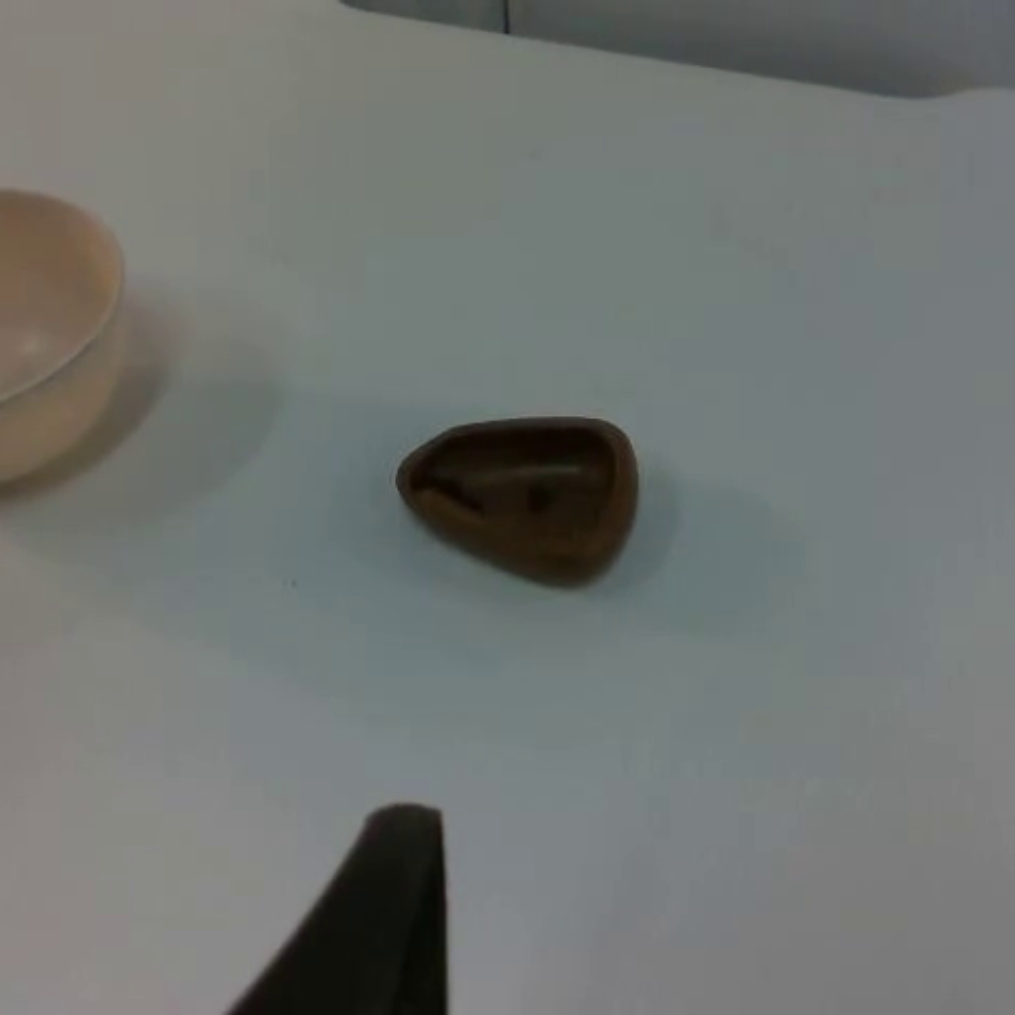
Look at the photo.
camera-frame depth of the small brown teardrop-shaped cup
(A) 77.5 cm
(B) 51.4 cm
(B) 51.4 cm
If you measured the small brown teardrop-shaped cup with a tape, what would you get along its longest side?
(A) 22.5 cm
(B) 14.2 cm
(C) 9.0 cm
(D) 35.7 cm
(C) 9.0 cm
